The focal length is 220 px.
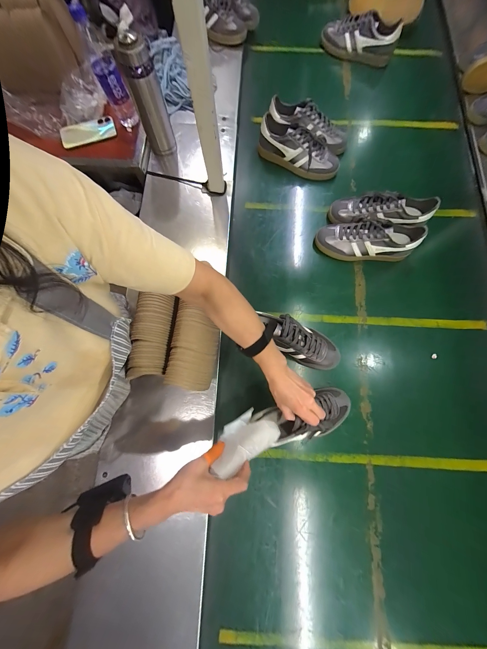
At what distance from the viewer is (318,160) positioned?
2.218 ft

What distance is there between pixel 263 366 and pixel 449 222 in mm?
782

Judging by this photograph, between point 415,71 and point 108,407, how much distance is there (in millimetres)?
1406

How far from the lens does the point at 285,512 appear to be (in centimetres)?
51.7

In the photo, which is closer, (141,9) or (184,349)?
(184,349)

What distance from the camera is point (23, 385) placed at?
0.19 m

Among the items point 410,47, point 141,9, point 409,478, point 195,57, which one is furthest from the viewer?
point 141,9

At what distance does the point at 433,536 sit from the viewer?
0.60 meters

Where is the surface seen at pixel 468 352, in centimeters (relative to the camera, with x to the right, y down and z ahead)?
(70.7, 8.9, 68.9)

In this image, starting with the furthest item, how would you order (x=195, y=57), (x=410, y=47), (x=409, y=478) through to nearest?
(x=410, y=47), (x=409, y=478), (x=195, y=57)

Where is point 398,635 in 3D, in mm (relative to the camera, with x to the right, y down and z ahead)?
(325, 652, 463)

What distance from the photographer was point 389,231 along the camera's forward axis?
587mm

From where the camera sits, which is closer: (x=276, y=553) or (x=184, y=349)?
(x=184, y=349)

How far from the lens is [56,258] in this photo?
0.18m

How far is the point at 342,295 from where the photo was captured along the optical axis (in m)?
0.63

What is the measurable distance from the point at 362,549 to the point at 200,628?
0.38m

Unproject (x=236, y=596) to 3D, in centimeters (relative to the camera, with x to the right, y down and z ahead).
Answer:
(-1.4, 59.5, 49.0)

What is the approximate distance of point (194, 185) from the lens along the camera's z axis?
2.235 feet

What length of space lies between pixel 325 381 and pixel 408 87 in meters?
1.09

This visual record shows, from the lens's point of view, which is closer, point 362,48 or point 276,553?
point 276,553

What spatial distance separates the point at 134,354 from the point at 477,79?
1.30m

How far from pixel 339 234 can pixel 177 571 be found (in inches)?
34.95

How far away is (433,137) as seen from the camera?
0.73 m
